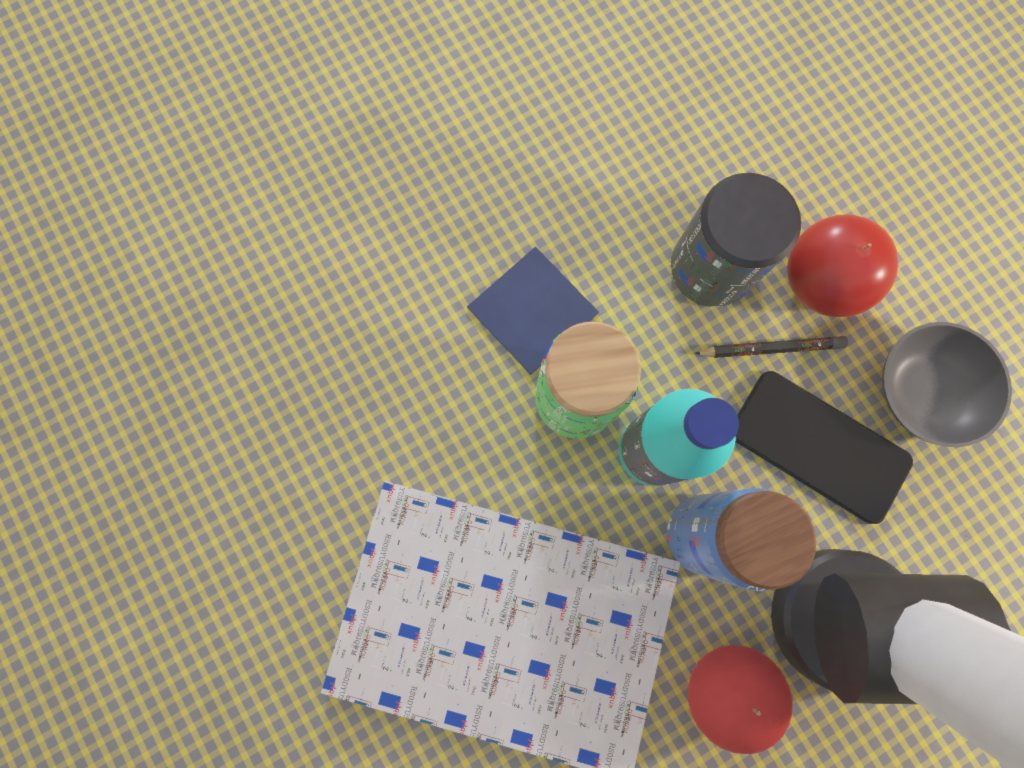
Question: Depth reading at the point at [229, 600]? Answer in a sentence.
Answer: The depth is 59.6 centimeters.

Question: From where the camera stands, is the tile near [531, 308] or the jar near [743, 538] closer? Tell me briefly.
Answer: the jar

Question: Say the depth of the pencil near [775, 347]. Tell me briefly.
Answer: About 62.6 centimeters.

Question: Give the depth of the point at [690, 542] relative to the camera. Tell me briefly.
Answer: About 52.6 centimeters.

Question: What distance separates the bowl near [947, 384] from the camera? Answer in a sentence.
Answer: That's 62.7 centimeters.

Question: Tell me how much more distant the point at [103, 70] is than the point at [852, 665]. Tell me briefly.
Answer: Approximately 20.6 centimeters.

